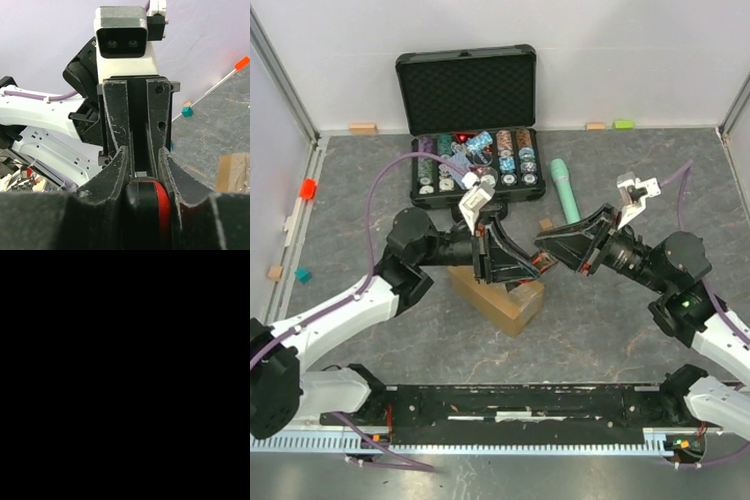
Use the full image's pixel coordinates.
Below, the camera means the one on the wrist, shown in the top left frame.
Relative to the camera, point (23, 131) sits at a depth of 487 mm.
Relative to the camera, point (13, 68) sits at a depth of 704 mm.
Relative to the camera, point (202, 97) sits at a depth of 791 mm.
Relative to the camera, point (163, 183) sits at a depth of 90 mm.
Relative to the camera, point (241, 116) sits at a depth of 584 mm.
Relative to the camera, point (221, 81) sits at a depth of 786 mm.
